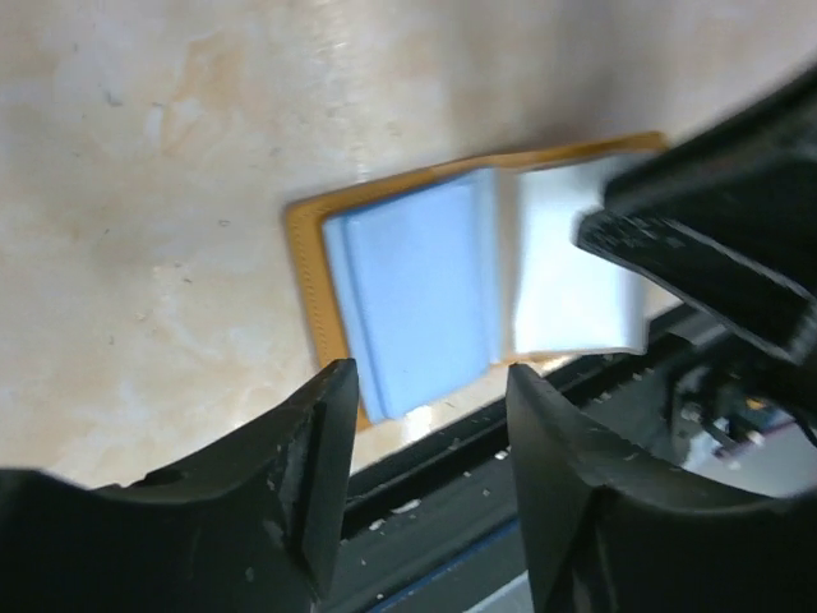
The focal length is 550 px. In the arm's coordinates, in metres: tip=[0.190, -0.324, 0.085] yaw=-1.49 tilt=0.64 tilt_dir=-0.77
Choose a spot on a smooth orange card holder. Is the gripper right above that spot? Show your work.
Smooth orange card holder: at (308, 213)
Where the gripper would land: (337, 286)
Gap right in the picture: about -0.007 m
Gap up in the picture: about 0.027 m
Picture right, in the arm's axes = (cos(yaw), sin(yaw)) = (cos(-1.49), sin(-1.49)) = (0.081, -0.997)
Picture up, in the arm's axes = (-sin(yaw), cos(yaw)) = (0.997, 0.081)
Move = gap right * picture right + gap up * picture up = -0.007 * (0.081, -0.997) + 0.027 * (0.997, 0.081) = (0.026, 0.009) m
Target = tip + move = (0.190, -0.324) + (0.026, 0.009) = (0.216, -0.315) m
Distance to move = sqrt(0.026^2 + 0.009^2) = 0.028 m
Lined up (within 0.02 m)? 0.028 >= 0.02, so no
